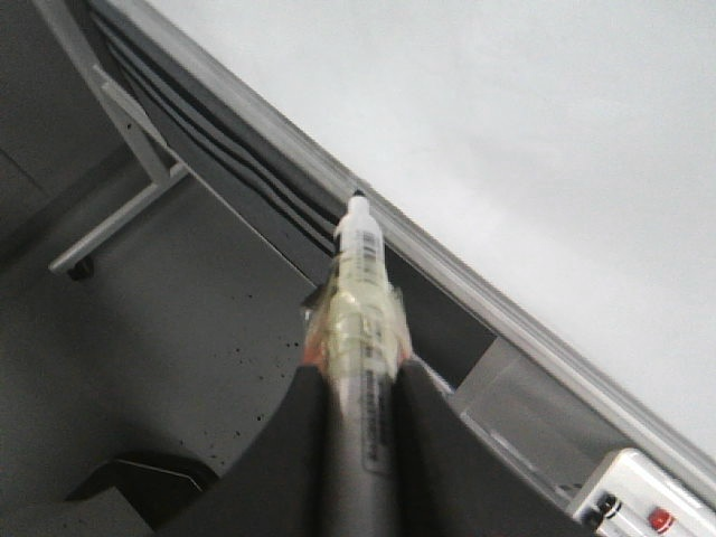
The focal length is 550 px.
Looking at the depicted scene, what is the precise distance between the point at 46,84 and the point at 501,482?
1096 millimetres

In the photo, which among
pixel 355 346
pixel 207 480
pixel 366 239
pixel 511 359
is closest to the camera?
pixel 355 346

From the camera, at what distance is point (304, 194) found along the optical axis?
472mm

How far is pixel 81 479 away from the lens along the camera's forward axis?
103.4 centimetres

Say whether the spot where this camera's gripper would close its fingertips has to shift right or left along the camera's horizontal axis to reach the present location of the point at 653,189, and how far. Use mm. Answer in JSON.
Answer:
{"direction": "right", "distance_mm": 113}

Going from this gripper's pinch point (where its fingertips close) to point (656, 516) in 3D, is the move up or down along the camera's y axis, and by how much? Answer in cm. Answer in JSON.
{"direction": "down", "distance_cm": 14.4}

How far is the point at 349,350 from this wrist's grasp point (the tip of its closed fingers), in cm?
1.4

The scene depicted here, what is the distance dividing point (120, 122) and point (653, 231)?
0.981 metres

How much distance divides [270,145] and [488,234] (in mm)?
152

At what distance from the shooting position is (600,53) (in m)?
0.210

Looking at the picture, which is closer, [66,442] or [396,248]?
[396,248]

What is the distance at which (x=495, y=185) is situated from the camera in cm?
25.9

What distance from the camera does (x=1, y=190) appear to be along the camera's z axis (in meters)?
1.074

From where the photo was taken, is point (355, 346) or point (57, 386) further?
point (57, 386)

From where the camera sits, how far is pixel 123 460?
98.0 cm

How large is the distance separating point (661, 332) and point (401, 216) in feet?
0.446

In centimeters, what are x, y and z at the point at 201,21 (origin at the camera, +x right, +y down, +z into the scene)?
(-9.9, -14.5, 34.0)

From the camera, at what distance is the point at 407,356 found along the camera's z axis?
0.409 feet

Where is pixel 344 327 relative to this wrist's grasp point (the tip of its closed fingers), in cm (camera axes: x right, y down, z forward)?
(-0.5, -1.7, 0.2)

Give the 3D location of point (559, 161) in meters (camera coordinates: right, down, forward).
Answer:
(0.084, -0.041, 0.235)

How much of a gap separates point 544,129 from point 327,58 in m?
0.123

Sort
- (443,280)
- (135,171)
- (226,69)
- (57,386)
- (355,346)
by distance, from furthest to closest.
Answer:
(135,171) → (57,386) → (226,69) → (443,280) → (355,346)

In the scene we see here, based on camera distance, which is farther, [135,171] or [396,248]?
[135,171]

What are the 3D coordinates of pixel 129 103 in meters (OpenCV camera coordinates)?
(-0.364, -0.239, 0.860)

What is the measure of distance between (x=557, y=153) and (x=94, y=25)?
0.561 metres

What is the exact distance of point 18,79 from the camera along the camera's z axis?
916 millimetres

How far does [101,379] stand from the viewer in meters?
1.123
